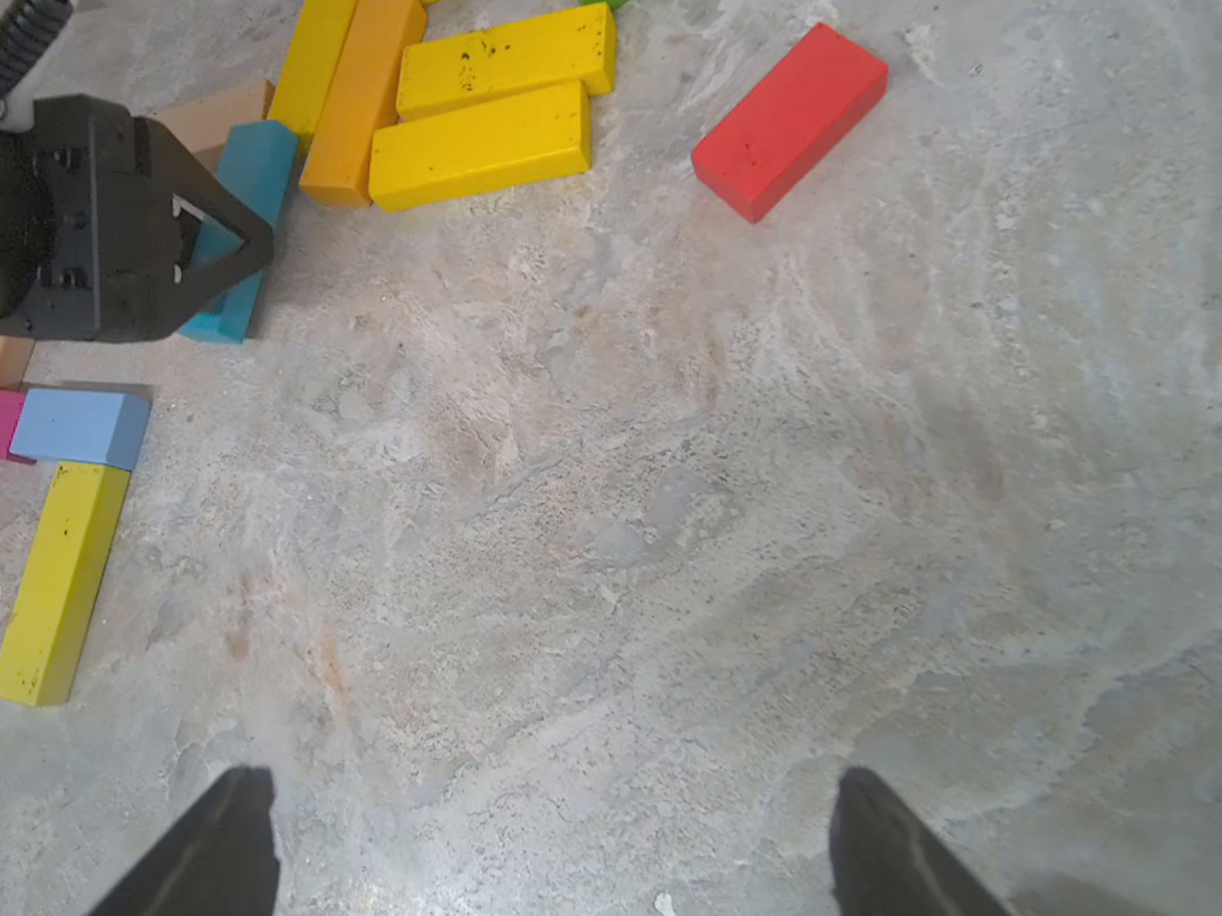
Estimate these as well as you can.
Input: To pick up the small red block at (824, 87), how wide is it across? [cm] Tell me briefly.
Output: 3.2 cm wide.
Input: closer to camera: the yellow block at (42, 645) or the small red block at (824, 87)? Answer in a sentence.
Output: The small red block sits closer.
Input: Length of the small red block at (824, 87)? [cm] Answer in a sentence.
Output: It's 6.4 cm long.
